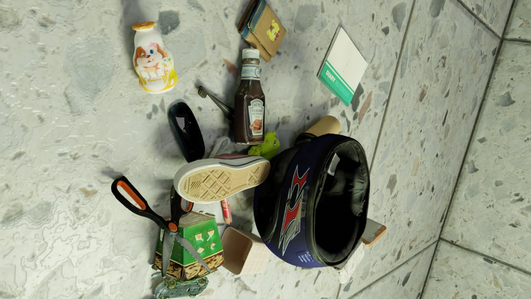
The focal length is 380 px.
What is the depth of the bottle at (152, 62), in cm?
61.2
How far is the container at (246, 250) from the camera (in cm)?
92.8
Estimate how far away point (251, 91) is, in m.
0.77
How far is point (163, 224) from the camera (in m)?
0.66
